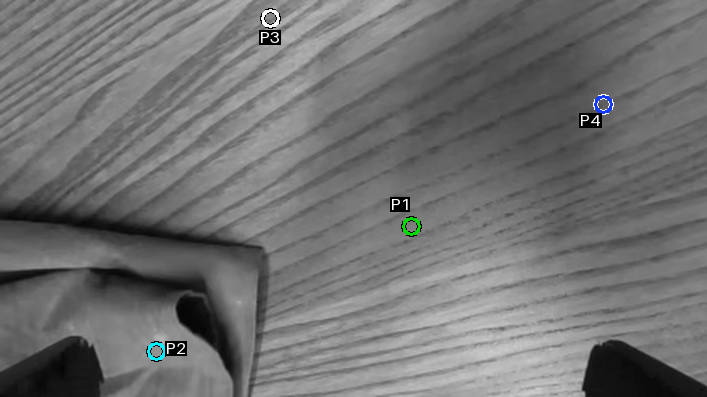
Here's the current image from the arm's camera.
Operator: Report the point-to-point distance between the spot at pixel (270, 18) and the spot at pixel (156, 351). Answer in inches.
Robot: 5.9
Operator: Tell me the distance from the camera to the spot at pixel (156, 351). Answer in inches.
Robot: 9.0
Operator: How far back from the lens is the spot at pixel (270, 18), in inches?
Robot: 7.0
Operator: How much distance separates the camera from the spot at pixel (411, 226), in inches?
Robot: 7.7
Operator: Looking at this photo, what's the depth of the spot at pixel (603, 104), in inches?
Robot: 6.5
